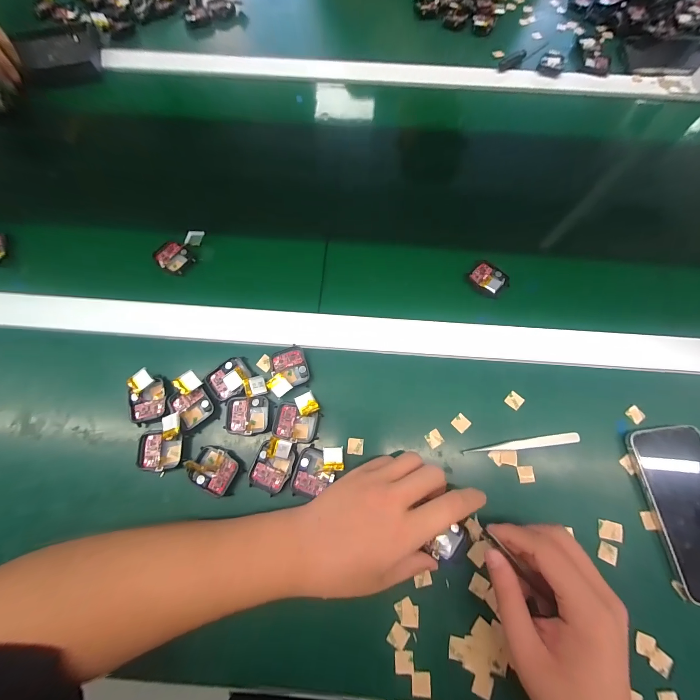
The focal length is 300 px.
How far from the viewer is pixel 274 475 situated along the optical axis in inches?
11.55

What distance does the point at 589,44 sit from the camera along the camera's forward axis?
0.503m

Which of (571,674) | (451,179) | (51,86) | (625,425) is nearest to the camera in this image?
(571,674)

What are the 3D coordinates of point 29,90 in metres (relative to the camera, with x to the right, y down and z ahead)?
(-0.480, -0.388, 0.456)

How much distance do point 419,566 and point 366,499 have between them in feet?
0.302

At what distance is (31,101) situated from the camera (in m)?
0.465

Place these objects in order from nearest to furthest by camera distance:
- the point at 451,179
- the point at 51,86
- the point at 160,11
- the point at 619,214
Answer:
the point at 51,86, the point at 160,11, the point at 451,179, the point at 619,214

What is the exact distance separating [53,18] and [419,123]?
0.780m

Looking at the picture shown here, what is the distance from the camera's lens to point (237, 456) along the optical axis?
1.011ft

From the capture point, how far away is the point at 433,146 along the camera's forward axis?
890 mm

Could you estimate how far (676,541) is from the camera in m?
0.275

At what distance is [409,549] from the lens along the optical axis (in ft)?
0.734

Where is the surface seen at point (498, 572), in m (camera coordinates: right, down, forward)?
(0.115, 0.173, 0.236)

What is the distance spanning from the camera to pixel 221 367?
1.052 ft

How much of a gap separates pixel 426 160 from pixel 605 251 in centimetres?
166.6

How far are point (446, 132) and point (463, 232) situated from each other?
28.9cm

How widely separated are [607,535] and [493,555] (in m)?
0.135

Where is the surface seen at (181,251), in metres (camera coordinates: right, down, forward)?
(-0.205, -0.119, 0.370)

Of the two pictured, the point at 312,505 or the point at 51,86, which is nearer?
the point at 312,505

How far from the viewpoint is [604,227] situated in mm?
1825

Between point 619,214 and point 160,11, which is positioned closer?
point 160,11

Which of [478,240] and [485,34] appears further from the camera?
[478,240]

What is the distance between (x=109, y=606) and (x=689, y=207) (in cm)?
220.1
